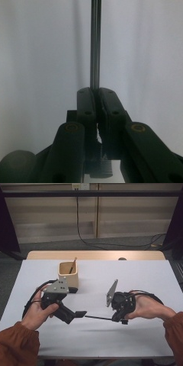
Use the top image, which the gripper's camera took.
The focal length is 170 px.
Prompt: The stick at (94, 42) and point (161, 91): distance in cm? Number only.
Response: 10.7

Prompt: Give me the range from the camera to the stick at (94, 42). In cm, please. Number only.
Response: 9.1

Prompt: What's the camera depth reading for point (12, 92) in cm? Number only.
Response: 17.3

Prompt: Would you say point (103, 58) sits under 8.4 centimetres away from the camera?
Response: Nope

